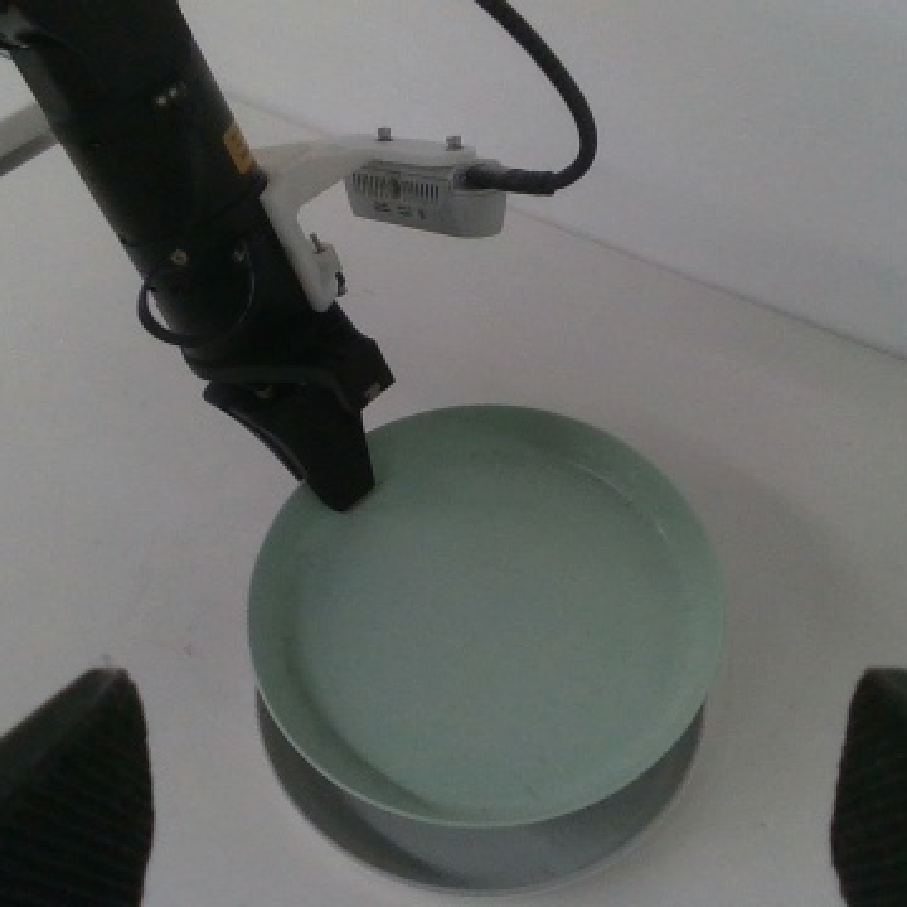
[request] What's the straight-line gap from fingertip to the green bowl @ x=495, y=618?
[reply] 0.350 m
